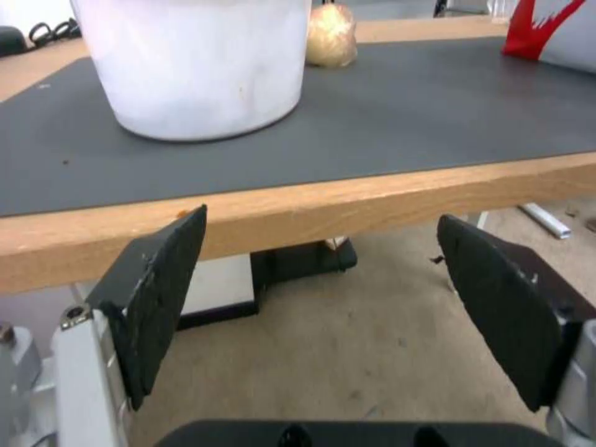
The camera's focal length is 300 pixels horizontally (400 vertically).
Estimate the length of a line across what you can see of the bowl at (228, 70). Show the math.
Actual size ≈ 17.1 cm
Edge pixels: (96, 70), (303, 70)
Size in pixels = 303 − 96 = 207 px
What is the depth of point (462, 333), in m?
1.057
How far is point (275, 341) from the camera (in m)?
1.052
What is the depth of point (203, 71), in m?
0.212
